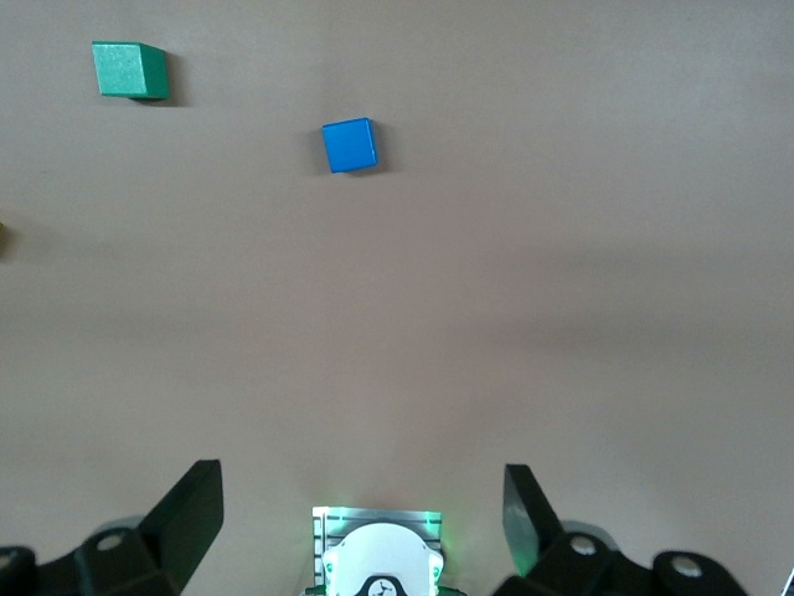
To bring the blue cube at pixel (351, 152) to the block at pixel (130, 67), is the motion to the right or to the left in the image? left
Is the 3in finger gap wide enough to fit the blue cube at pixel (351, 152)? yep
